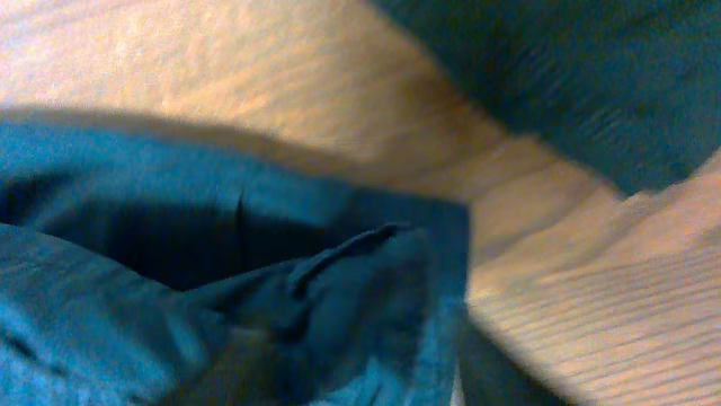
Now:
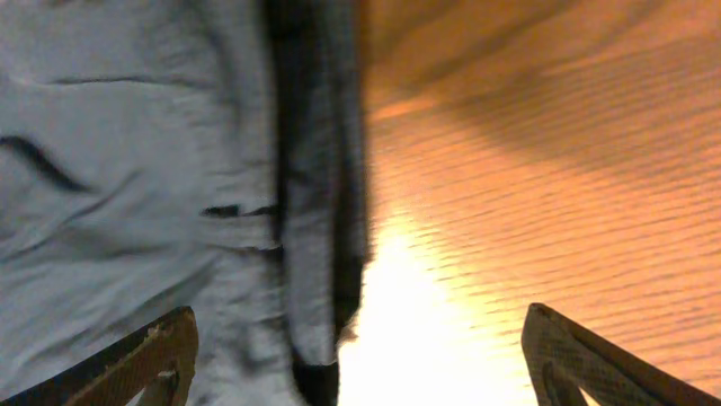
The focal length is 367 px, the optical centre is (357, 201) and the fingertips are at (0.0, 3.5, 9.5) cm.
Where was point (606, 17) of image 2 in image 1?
[588, 234]
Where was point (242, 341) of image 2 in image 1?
out of view
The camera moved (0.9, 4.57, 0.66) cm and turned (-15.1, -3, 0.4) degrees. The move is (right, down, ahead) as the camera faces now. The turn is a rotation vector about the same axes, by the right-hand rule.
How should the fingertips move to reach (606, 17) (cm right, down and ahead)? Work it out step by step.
Match in image 1: (588, 234)
Lens distortion: small
Without the rotation = (588, 234) rotated by (15.1, 3, -0.4) degrees = (619, 134)
Disparity in y = 134 − 17 = 117 px
Pixels from centre = 134 − 201 = -67 px
Depth = (focal length × move down − pixels from centre × move ahead) / disparity = (367 × 4.57 − (-67) × 0.66) / 117 = (1677.19 − (-44.22)) / 117 = 1721.41 / 117 = 14.7 cm
Right of the camera ≈ 10.1 cm
Down from the camera ≈ -7.5 cm
From the fingertips = (right, down, depth) − fingertips = (10.1, -7.5, 14.7) − (0.0, 3.5, 9.5) = (10.1, -11.0, 5.2) cm
Is that point where the fingertips would close? no
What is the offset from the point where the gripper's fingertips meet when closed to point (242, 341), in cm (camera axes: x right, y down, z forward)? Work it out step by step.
Match in image 1: out of view, so can't triangulate
Depth ≈ 19.0 cm
Right of the camera = (x − centre x) × depth / focal length = (242 − 357) × 19.0 / 367 = -6.0 cm
Down from the camera = (y − centre y) × depth / focal length = (341 − 201) × 19.0 / 367 = 7.2 cm
From the fingertips = (right, down, depth) − fingertips = (-6.0, 7.2, 19.0) − (0.0, 3.5, 9.5) = (-6.0, 3.7, 9.5) cm
Is that point where the fingertips would close? no
